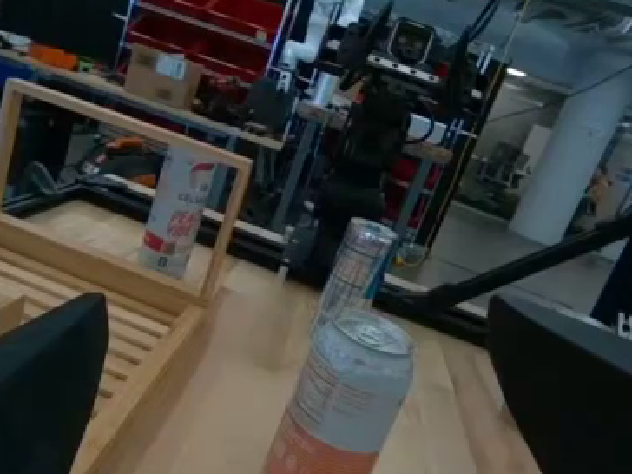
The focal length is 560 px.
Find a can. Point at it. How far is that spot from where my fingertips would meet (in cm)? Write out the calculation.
Where the fingertips would meet: at (309, 326), depth ≈ 11.0 cm
Can: at (355, 375), depth ≈ 32.2 cm
Forward = object depth − fingertip depth = 32.2 − 11.0 = 21.2 cm
Right of the fingertips ≈ 4.6 cm
Down from the fingertips ≈ 6.6 cm
Total distance = √(forward² + right² + down²) = √(21.2² + 4.6² + 6.6²) = 22.7 cm
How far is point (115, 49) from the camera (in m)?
4.11
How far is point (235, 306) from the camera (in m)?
0.62
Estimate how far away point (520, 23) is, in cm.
452.3
